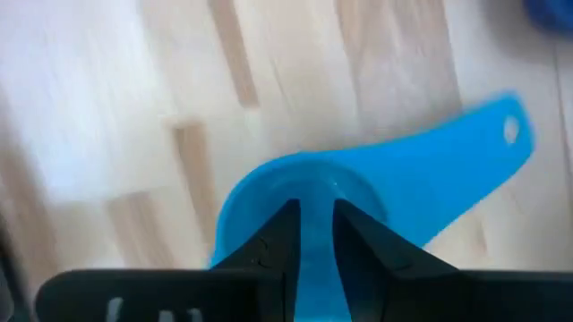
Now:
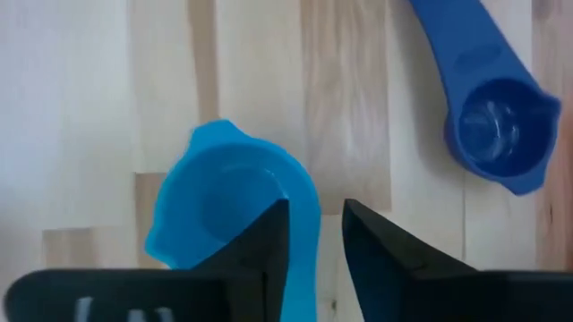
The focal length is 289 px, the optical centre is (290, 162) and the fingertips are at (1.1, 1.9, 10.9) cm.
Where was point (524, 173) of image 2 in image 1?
out of view
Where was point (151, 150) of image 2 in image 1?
[184, 103]
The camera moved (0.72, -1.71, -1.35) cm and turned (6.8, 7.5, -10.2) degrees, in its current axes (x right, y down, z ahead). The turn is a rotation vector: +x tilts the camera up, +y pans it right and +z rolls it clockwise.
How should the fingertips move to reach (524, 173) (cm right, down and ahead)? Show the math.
In image 1: out of view, so can't triangulate
Depth ≈ 13.9 cm
Right of the camera ≈ 11.4 cm
Down from the camera ≈ 0.6 cm
Offset = (right, down, depth) - fingertips = (11.4, 0.6, 13.9) - (1.1, 1.9, 10.9) = (10.3, -1.3, 3.0) cm
Between the fingers? no
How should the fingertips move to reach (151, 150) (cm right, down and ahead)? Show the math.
In image 1: (184, 103)
Lens distortion: small
Without the rotation = (184, 103) rotated by (-6.8, -7.5, 10.2) degrees = (151, 114)
Disparity in y = 114 - 150 = -36 px
Pixels from centre = 114 - 162 = -48 px
Depth = (focal length · move down - pixels from centre · move ahead) / disparity = (289 · (-1.71) - (-48) · (-1.35)) / (-36) = (-494.19 - 64.8) / (-36) = -558.99 / (-36) = 15.5 cm
Right of the camera = (x - centre x) · depth / focal length = (151 - 290) · 15.5 / 289 = -7.5 cm
Down from the camera = (y - centre y) · depth / focal length = (150 - 162) · 15.5 / 289 = -0.6 cm
Offset = (right, down, depth) - fingertips = (-7.5, -0.6, 15.5) - (1.1, 1.9, 10.9) = (-8.6, -2.5, 4.6) cm
Between the fingers? no
